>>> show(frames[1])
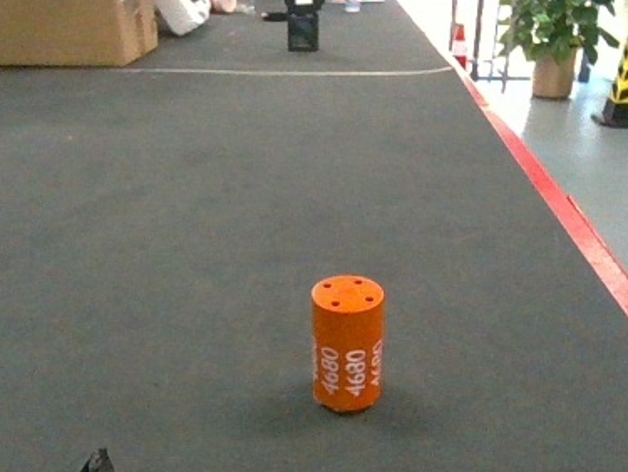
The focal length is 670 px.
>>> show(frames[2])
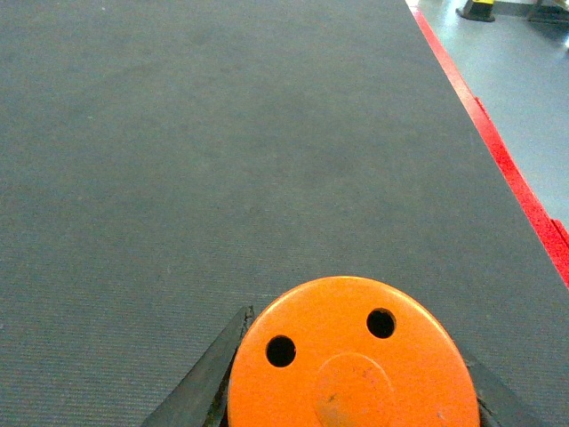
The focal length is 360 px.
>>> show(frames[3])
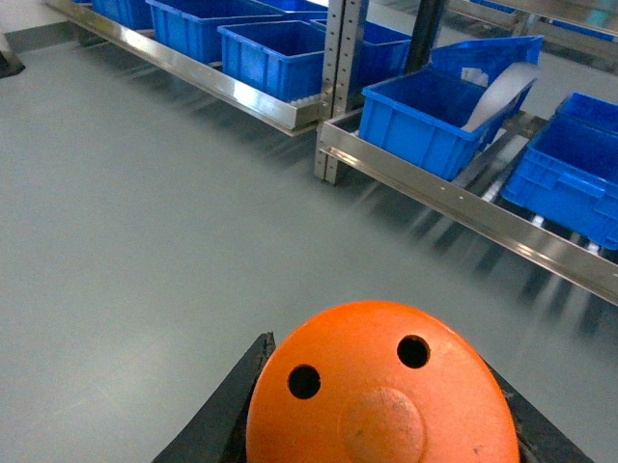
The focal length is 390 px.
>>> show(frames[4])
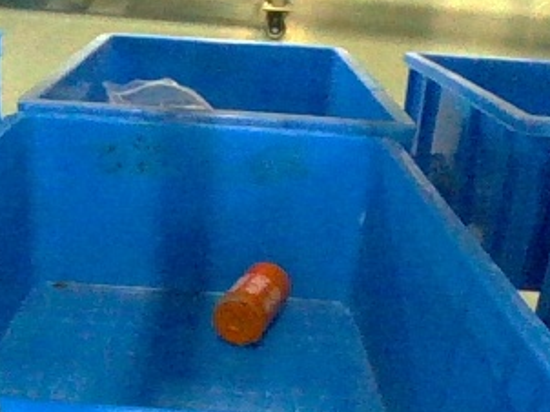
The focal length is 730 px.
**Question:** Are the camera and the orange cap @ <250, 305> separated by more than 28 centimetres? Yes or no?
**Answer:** Yes.

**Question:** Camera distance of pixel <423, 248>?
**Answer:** 48.0 centimetres from the camera.

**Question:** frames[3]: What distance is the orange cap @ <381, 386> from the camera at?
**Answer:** Its depth is about 6.6 centimetres.

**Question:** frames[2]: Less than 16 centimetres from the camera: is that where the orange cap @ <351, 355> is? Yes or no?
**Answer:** Yes.

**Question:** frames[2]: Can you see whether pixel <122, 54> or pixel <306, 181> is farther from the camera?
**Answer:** That would be pixel <122, 54>.

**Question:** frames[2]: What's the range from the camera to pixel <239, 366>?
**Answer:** Approximately 6.9 centimetres.

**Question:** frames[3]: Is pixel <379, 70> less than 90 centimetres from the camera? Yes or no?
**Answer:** No.

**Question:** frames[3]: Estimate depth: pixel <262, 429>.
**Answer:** Around 6.7 centimetres.

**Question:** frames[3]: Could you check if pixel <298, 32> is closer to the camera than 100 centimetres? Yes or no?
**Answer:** No.

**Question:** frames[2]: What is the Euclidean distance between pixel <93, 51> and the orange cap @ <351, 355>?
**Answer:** Around 65.6 centimetres.

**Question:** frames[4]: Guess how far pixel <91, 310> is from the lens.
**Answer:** It's 62.2 centimetres away.

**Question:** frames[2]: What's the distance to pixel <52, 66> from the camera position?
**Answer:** 51.3 centimetres from the camera.

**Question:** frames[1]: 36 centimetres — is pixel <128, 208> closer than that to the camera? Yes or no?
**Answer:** No.

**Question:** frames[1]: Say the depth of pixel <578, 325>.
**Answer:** It's roughly 51.8 centimetres from the lens.

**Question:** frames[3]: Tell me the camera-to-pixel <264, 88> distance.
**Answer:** Around 142.0 centimetres.

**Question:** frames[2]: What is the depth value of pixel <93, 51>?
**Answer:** Its depth is about 55.8 centimetres.

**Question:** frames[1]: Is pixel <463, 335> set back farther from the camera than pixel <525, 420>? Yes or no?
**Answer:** Yes.

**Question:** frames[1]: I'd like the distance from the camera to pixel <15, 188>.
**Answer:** Close to 81.1 centimetres.

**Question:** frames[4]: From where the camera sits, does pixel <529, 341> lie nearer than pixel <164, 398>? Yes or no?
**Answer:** Yes.

